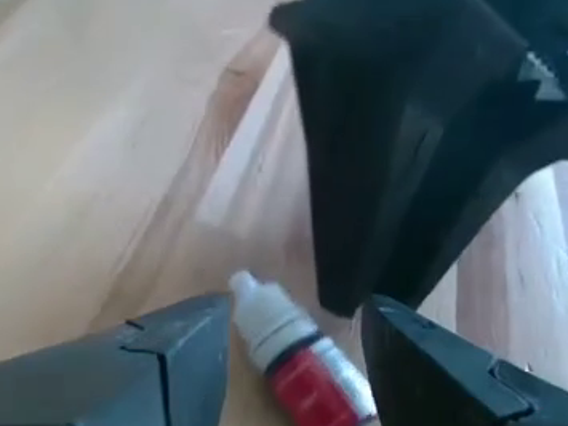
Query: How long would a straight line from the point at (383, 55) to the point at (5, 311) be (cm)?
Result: About 10.7 centimetres
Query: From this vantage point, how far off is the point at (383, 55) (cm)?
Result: About 11.7 centimetres
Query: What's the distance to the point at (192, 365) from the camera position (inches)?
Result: About 2.9 inches
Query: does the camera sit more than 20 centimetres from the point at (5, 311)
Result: No
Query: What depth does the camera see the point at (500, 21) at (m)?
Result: About 0.107 metres
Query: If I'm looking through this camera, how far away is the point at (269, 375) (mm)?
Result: About 123 millimetres
